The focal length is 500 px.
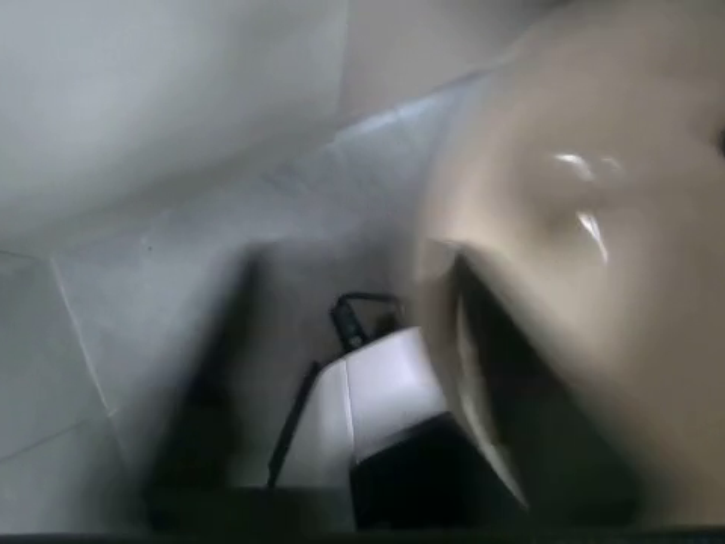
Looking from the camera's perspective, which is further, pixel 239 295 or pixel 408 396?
pixel 239 295

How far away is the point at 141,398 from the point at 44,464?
17.9 cm

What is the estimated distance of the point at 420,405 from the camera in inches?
18.92

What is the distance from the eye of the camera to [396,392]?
477 mm

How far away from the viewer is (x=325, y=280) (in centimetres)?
72.1

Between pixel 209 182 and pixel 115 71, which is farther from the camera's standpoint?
pixel 209 182

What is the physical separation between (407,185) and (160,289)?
39.3 centimetres

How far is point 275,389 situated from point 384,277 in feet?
0.743

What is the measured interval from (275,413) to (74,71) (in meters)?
0.528

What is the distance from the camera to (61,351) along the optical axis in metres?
0.609

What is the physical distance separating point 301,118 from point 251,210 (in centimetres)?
22.7

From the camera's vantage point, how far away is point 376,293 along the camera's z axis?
73.0 cm

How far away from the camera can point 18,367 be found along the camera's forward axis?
0.511m

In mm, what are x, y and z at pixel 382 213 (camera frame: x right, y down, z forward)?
(29, -86, 741)

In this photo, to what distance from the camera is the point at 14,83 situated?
26.9 centimetres

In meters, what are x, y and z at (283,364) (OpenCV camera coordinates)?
(-0.115, 0.135, 0.704)

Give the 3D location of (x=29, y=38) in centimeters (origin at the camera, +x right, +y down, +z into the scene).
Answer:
(-17.3, -12.2, 24.3)

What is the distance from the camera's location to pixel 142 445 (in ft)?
2.198

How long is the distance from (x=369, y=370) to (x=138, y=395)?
0.386 metres

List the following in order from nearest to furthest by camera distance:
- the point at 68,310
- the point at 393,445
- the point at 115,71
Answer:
the point at 115,71, the point at 393,445, the point at 68,310

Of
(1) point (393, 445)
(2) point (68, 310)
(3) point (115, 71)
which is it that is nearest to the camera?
(3) point (115, 71)

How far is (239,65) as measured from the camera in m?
0.363
